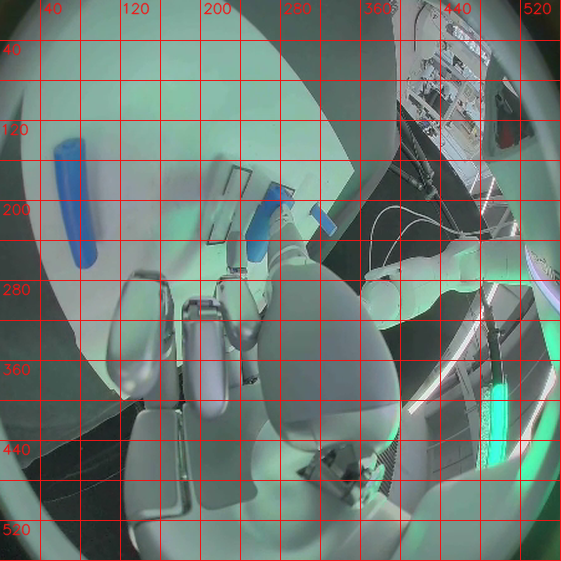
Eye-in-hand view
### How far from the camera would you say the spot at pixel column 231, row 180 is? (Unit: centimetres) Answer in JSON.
{"result_cm": 10.3}

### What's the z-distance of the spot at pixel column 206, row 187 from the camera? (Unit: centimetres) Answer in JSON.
{"result_cm": 10.0}

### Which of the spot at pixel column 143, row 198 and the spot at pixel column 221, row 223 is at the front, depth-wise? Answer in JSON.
{"result": "spot at pixel column 143, row 198"}

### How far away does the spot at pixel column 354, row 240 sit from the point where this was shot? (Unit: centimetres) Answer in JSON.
{"result_cm": 68.4}

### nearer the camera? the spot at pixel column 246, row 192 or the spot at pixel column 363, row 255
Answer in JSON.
{"result": "spot at pixel column 246, row 192"}

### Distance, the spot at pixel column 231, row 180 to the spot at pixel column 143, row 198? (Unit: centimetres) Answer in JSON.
{"result_cm": 5.7}

